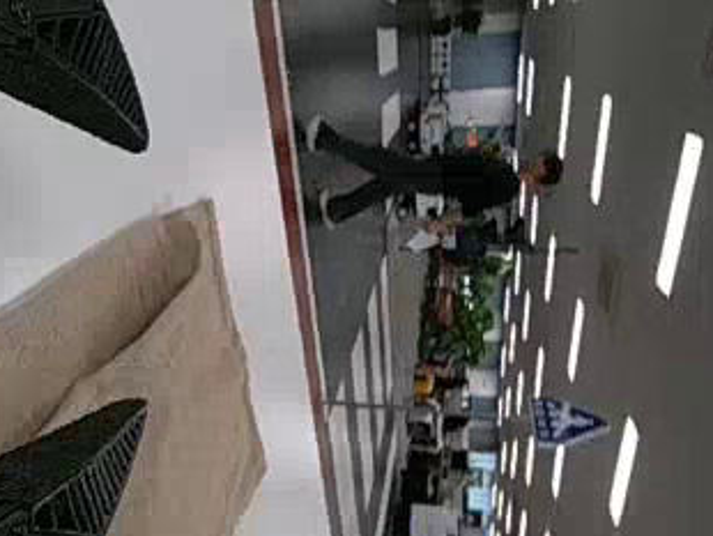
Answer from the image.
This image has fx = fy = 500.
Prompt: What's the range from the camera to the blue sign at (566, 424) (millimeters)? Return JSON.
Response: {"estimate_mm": 3260}

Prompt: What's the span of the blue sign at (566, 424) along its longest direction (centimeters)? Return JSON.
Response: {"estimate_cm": 50.5}

